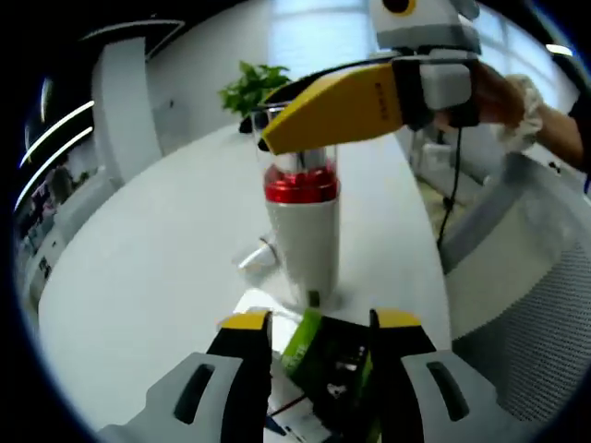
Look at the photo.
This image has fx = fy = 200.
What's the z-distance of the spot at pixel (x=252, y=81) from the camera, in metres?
0.665 m
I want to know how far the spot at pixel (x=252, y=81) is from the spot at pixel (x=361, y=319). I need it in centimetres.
94.6 cm
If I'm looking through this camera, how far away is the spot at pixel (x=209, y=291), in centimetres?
18.7 cm
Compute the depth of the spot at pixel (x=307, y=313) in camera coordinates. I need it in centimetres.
16.1 cm
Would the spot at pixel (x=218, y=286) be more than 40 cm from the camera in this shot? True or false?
False
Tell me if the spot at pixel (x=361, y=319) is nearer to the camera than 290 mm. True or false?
True
